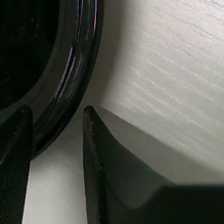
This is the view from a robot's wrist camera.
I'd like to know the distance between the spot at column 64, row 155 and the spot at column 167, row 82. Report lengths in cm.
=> 5.4 centimeters.
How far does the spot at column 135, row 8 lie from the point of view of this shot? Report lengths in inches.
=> 5.5 inches.
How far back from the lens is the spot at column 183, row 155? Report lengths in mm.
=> 142 millimeters.
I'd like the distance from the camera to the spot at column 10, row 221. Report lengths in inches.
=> 4.2 inches.
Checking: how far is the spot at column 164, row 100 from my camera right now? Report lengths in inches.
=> 5.6 inches.
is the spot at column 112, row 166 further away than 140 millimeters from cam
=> No.
